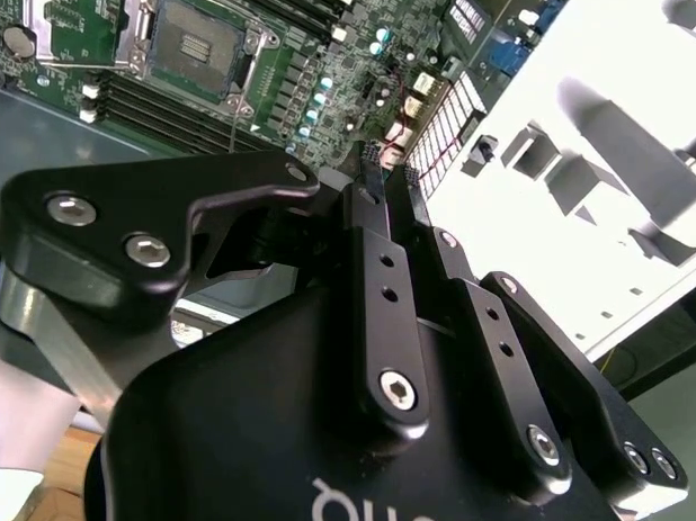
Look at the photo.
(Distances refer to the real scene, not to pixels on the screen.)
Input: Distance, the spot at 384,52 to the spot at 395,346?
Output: about 0.277 m
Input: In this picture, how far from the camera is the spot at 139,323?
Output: about 0.073 m
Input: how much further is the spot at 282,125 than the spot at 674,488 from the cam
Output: about 0.255 m
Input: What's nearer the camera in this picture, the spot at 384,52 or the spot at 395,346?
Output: the spot at 395,346
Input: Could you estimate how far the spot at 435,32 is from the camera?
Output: about 0.297 m
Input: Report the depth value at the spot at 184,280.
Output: about 0.074 m
